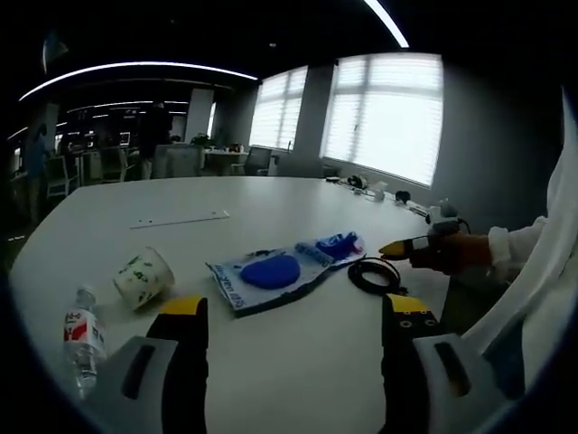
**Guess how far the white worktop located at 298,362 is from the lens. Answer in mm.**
Maybe 171 mm.

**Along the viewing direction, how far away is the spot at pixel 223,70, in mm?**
Somewhere near 3096 mm.

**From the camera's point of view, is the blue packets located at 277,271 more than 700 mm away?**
No.

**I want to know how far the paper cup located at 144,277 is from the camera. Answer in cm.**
Somewhere near 17.7 cm.

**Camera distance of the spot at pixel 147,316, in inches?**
6.7 in from the camera.

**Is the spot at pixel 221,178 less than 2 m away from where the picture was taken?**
Yes.

